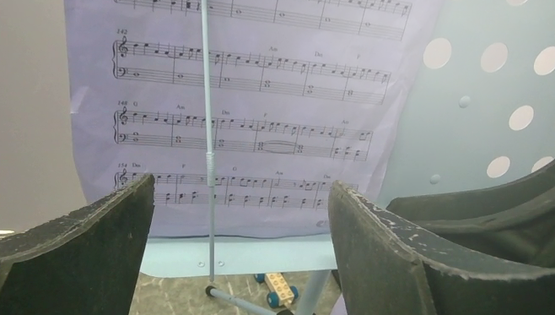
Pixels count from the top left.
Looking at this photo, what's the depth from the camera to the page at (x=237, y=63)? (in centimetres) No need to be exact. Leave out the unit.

21

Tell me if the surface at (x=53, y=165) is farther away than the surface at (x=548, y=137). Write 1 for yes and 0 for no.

1

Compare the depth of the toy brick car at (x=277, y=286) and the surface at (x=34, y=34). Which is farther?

toy brick car at (x=277, y=286)

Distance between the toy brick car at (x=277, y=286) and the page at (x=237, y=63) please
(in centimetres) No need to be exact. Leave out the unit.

64

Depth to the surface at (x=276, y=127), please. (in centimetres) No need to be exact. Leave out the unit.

24

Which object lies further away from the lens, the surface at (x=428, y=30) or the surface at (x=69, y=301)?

surface at (x=428, y=30)

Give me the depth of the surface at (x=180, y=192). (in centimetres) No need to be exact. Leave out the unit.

24

